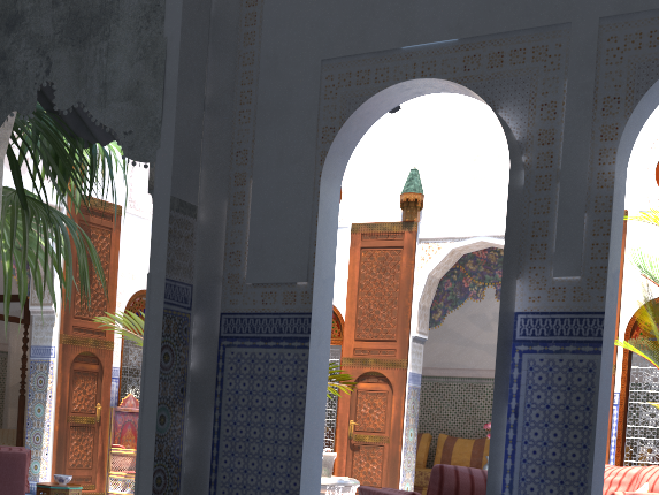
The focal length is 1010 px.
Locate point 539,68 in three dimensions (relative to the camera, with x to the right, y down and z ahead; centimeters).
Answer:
(65, -54, 338)

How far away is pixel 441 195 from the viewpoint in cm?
855

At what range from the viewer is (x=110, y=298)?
27.4 feet

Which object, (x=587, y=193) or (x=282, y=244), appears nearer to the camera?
(x=587, y=193)

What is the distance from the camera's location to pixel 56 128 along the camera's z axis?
5.03 metres

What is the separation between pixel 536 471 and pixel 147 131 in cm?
180

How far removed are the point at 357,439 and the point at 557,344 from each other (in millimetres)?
5378

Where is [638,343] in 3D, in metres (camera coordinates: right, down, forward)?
(2.12, 0.67, 7.10)

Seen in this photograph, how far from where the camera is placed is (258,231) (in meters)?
3.76

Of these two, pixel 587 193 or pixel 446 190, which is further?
pixel 446 190

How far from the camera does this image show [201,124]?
396 centimetres

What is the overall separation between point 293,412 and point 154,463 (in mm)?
552

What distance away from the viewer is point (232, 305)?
376 cm

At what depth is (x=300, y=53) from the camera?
3.81 meters

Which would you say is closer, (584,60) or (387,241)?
(584,60)

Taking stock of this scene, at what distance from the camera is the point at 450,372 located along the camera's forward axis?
34.9 feet

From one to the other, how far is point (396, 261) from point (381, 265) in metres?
0.13

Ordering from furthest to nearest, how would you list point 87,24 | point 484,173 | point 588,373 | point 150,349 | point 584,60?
point 484,173 → point 87,24 → point 150,349 → point 584,60 → point 588,373

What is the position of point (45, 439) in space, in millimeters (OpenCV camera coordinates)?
(-2263, 1496, 7791)

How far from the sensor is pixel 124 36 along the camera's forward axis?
12.6 feet

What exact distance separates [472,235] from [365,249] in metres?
0.91

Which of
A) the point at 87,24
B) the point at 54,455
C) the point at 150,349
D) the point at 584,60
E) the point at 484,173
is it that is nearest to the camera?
the point at 584,60

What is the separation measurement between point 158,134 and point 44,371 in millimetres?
4735
